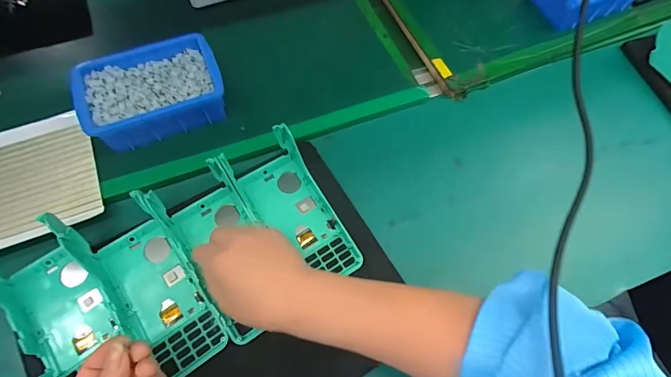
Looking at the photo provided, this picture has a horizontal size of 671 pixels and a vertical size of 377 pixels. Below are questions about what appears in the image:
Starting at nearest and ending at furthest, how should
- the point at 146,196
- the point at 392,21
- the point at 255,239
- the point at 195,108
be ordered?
the point at 255,239, the point at 146,196, the point at 195,108, the point at 392,21

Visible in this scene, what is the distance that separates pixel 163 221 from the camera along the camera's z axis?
1.237ft

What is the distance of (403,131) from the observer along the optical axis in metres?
0.486

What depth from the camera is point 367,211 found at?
42.0 centimetres

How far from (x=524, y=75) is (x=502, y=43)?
60 mm

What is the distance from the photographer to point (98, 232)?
1.359ft

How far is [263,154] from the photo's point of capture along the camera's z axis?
431 millimetres

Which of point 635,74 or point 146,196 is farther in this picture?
point 635,74

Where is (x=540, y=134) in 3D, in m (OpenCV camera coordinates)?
(0.269, -0.071, 0.480)

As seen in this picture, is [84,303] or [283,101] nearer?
[84,303]

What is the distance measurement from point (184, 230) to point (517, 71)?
458 mm

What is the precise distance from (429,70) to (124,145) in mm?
392

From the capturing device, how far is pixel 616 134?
0.479m

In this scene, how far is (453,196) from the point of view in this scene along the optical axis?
461 mm

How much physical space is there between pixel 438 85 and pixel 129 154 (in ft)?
1.294

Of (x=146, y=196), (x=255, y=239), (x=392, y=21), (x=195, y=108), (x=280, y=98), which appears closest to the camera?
(x=255, y=239)

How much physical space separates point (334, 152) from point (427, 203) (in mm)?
131

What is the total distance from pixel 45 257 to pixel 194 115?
21.0 centimetres

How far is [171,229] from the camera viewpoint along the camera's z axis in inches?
15.20

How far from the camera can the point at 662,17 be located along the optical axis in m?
0.528

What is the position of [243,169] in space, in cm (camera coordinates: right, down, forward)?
(-10.3, -2.2, 41.3)

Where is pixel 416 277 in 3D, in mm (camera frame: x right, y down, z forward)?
(93, 102, 422)

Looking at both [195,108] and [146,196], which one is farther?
[195,108]
